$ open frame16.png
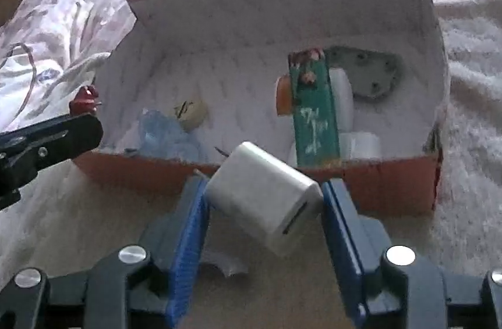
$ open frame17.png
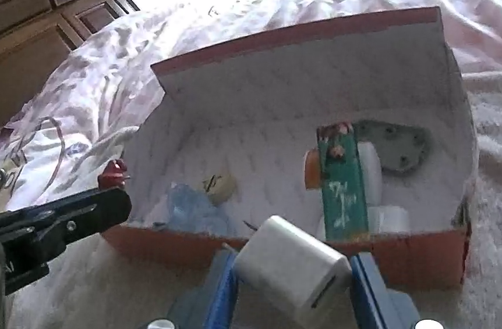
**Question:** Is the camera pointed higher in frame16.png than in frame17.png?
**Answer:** no

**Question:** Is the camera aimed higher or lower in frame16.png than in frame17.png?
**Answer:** lower

